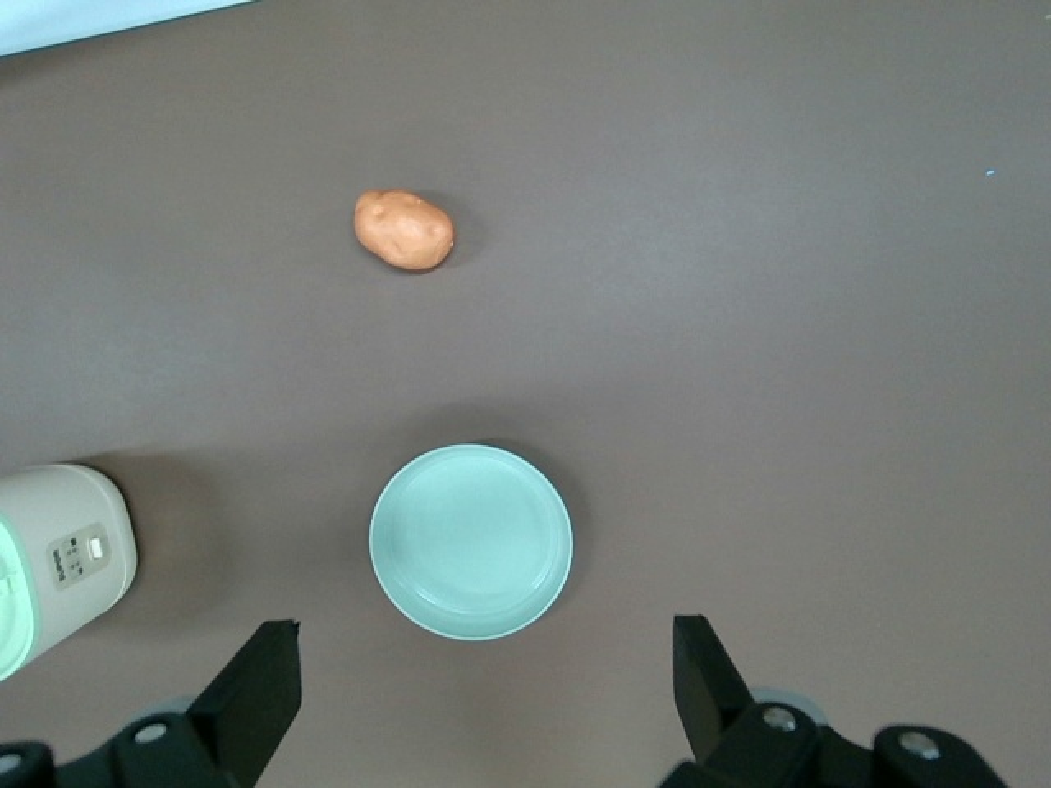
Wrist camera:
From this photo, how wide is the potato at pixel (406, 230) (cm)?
6.4

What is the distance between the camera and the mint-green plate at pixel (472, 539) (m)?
0.635

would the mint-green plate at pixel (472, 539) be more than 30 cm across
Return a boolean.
False

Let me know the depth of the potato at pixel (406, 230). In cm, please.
55.5

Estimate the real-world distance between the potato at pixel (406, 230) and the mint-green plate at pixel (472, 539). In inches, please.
12.0

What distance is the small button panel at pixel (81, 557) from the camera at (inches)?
22.3

